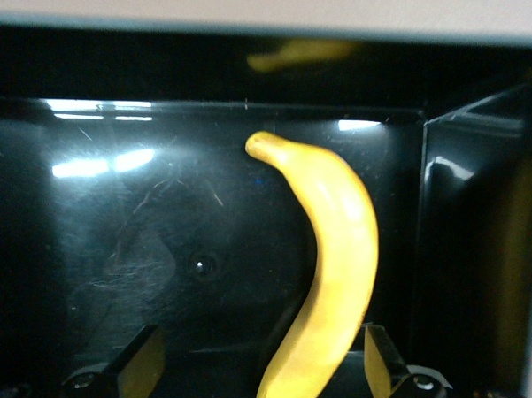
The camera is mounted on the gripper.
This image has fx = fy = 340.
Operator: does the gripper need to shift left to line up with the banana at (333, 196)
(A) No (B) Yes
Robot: (A)
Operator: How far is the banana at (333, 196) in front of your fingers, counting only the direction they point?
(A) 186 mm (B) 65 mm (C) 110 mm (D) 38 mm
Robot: (D)
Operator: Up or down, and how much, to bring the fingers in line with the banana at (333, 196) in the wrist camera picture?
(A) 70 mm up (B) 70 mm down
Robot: (A)
